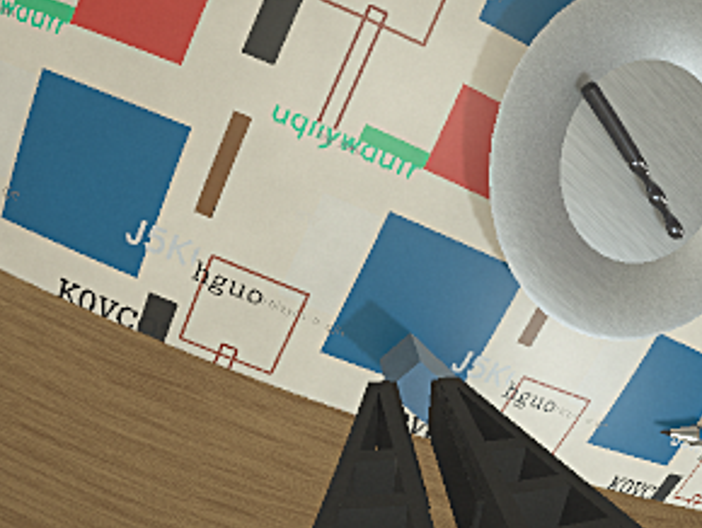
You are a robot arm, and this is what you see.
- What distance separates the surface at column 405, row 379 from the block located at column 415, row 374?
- 0.005 m
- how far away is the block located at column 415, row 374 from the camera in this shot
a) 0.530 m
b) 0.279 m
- b)
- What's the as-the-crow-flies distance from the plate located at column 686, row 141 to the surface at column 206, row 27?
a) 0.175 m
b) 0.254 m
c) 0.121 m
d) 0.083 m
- b)
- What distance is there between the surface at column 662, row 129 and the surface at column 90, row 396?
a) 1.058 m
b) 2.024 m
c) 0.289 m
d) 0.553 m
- a)
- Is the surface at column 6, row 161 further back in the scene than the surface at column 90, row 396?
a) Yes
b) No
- b)
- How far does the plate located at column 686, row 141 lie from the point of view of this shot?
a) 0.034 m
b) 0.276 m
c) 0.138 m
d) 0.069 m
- b)
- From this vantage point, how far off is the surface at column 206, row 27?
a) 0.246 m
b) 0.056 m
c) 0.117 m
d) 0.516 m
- a)
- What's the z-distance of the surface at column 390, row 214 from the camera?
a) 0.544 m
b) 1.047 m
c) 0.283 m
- c)
